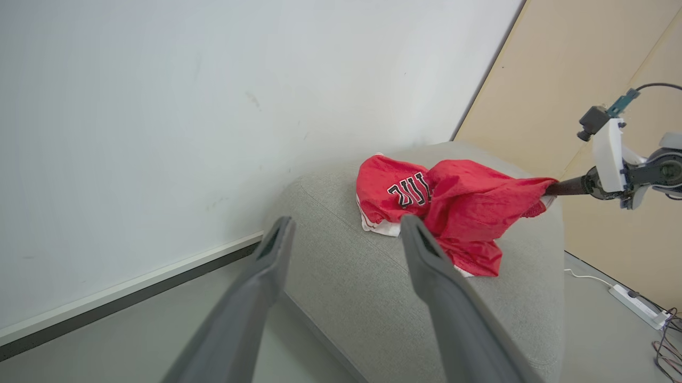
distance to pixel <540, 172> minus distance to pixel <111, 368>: 0.959 metres.
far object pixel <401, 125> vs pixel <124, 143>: Pixel <401, 125>.
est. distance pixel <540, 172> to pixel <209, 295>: 1.671 metres.
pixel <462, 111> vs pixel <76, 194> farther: Pixel <462, 111>.
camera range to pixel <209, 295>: 0.619 metres.
